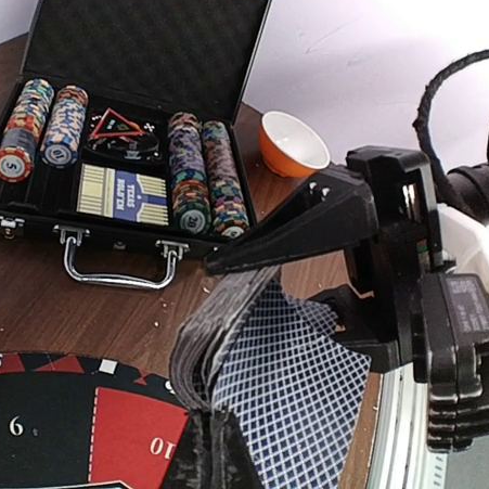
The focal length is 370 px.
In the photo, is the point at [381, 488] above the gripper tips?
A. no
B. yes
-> A
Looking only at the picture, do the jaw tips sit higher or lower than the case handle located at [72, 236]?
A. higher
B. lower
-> B
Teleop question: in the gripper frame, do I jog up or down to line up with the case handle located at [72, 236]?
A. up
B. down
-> B
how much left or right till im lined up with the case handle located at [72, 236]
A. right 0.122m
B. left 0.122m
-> B
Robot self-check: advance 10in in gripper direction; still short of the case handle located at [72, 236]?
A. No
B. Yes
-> A
